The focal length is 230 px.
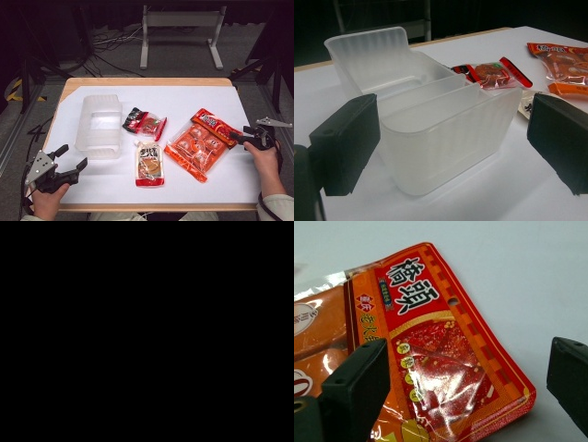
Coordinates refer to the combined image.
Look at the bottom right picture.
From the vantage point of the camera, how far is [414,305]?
0.169m

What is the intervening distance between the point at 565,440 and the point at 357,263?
9.61 inches

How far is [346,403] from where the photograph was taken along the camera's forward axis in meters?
0.063

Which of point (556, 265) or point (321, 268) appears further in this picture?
point (321, 268)

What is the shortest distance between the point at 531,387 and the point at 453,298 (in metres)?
0.084

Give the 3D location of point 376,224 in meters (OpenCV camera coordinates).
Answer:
(-0.085, -0.141, 0.300)

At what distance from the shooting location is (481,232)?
231 mm

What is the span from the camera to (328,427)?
0.206 ft

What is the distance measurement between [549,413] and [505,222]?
19.8 cm

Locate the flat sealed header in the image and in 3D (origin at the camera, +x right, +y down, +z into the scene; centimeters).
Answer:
[437, 344], at (-0.2, 0.8, 14.2)

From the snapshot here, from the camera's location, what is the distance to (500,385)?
0.115m

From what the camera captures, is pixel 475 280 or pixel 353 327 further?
pixel 475 280

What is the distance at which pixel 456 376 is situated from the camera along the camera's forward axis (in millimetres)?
125

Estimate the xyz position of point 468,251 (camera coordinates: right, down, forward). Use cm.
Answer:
(2.6, -7.6, 21.5)

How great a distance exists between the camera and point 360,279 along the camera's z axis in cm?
19.9

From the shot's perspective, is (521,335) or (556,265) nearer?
(521,335)

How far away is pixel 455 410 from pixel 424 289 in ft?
0.324

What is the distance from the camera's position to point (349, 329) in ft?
0.511
